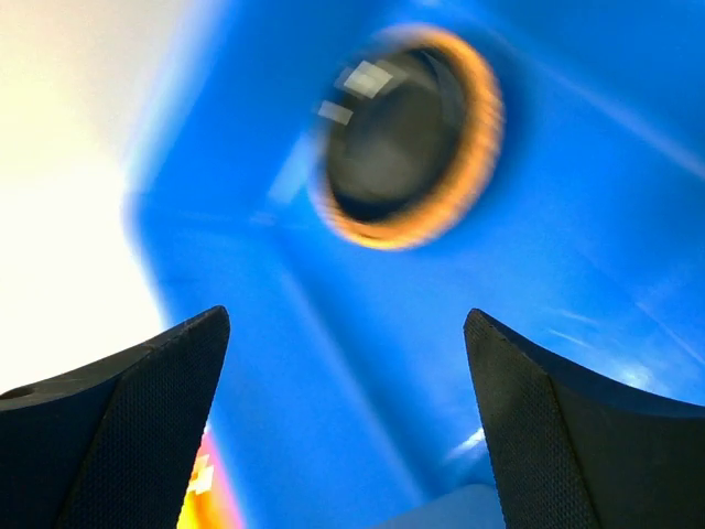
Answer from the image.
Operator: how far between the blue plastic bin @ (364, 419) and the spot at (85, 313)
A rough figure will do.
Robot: 370 mm.
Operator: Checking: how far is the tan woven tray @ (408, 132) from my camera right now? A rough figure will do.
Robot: 349 mm.
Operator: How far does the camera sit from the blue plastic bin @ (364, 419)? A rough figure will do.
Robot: 376 mm.
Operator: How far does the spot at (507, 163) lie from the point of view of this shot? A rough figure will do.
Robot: 332 mm.
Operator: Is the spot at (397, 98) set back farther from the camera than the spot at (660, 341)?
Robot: Yep.
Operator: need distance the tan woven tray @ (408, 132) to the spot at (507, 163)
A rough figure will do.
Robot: 82 mm.
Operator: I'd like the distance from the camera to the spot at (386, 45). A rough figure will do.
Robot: 367 mm.
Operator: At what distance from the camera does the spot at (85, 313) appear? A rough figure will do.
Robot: 515 mm.
